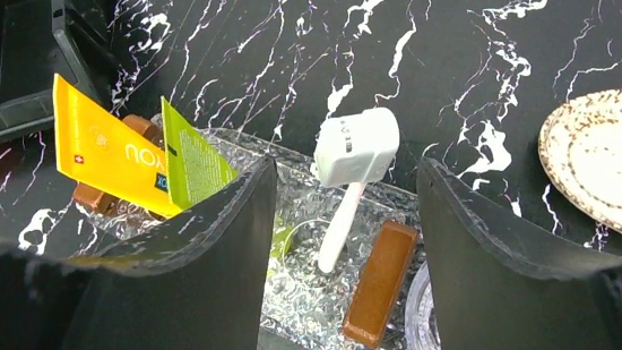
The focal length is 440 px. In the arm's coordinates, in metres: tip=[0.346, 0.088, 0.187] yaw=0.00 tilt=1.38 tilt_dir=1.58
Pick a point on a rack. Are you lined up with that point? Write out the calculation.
Rack: at (378, 283)
Where the gripper would land if lowered straight down: (348, 171)
Error right in the image ≈ 0.005 m
Error up in the image ≈ -0.023 m
Image right, in the arm's axes = (cos(yaw), sin(yaw)) = (cos(0.00), sin(0.00)) = (1.000, 0.000)
Image up, in the arm's axes = (-sin(yaw), cos(yaw)) = (0.000, 1.000)
Move = error right · image right + error up · image up = 0.005 · (1.000, 0.000) + (-0.023) · (0.000, 1.000) = (0.005, -0.023) m
Target = tip + move = (0.346, 0.088) + (0.005, -0.023) = (0.351, 0.065) m
Distance to move = √(0.005² + (-0.023)²) = 0.024 m
Lined up (within 0.02 m)? 0.024 ≥ 0.02, so no
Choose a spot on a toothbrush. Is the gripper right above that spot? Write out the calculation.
Toothbrush: at (347, 211)
Where the gripper would land if lowered straight down: (348, 171)
Error right in the image ≈ -0.005 m
Error up in the image ≈ 0.001 m
Image right, in the arm's axes = (cos(yaw), sin(yaw)) = (cos(0.00), sin(0.00)) = (1.000, 0.000)
Image up, in the arm's axes = (-sin(yaw), cos(yaw)) = (0.000, 1.000)
Move = error right · image right + error up · image up = -0.005 · (1.000, 0.000) + 0.001 · (0.000, 1.000) = (-0.005, 0.001) m
Target = tip + move = (0.346, 0.088) + (-0.005, 0.001) = (0.341, 0.089) m
Distance to move = √((-0.005)² + 0.001²) = 0.005 m
Lined up (within 0.02 m)? 0.005 < 0.02, so yes
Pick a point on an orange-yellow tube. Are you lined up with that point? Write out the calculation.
Orange-yellow tube: at (108, 150)
Where the gripper would land if lowered straight down: (348, 171)
Error right in the image ≈ -0.110 m
Error up in the image ≈ 0.026 m
Image right, in the arm's axes = (cos(yaw), sin(yaw)) = (cos(0.00), sin(0.00)) = (1.000, 0.000)
Image up, in the arm's axes = (-sin(yaw), cos(yaw)) = (0.000, 1.000)
Move = error right · image right + error up · image up = -0.110 · (1.000, 0.000) + 0.026 · (0.000, 1.000) = (-0.110, 0.026) m
Target = tip + move = (0.346, 0.088) + (-0.110, 0.026) = (0.236, 0.114) m
Distance to move = √((-0.110)² + 0.026²) = 0.113 m
Lined up (within 0.02 m)? 0.113 ≥ 0.02, so no
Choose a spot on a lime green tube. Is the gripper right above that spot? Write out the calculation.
Lime green tube: at (193, 167)
Where the gripper would land if lowered straight down: (348, 171)
Error right in the image ≈ -0.063 m
Error up in the image ≈ 0.012 m
Image right, in the arm's axes = (cos(yaw), sin(yaw)) = (cos(0.00), sin(0.00)) = (1.000, 0.000)
Image up, in the arm's axes = (-sin(yaw), cos(yaw)) = (0.000, 1.000)
Move = error right · image right + error up · image up = -0.063 · (1.000, 0.000) + 0.012 · (0.000, 1.000) = (-0.063, 0.012) m
Target = tip + move = (0.346, 0.088) + (-0.063, 0.012) = (0.283, 0.100) m
Distance to move = √((-0.063)² + 0.012²) = 0.064 m
Lined up (within 0.02 m)? 0.064 ≥ 0.02, so no
